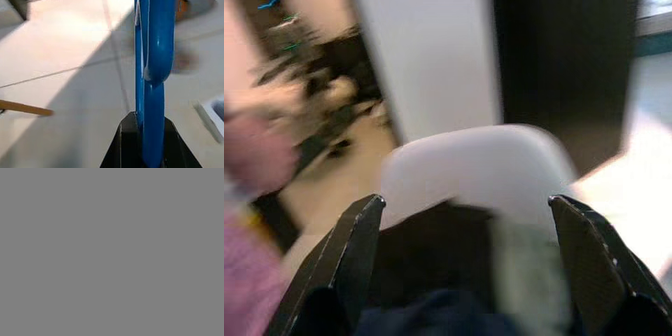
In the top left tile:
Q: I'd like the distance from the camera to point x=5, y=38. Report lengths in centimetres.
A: 107.0 cm
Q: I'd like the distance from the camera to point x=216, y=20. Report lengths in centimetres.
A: 90.1 cm
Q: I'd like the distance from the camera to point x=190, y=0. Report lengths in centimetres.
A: 96.5 cm
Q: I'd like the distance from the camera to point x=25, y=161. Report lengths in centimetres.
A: 80.8 cm
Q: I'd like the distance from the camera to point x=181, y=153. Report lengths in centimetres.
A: 7.3 cm
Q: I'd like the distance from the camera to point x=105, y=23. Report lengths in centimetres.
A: 99.6 cm
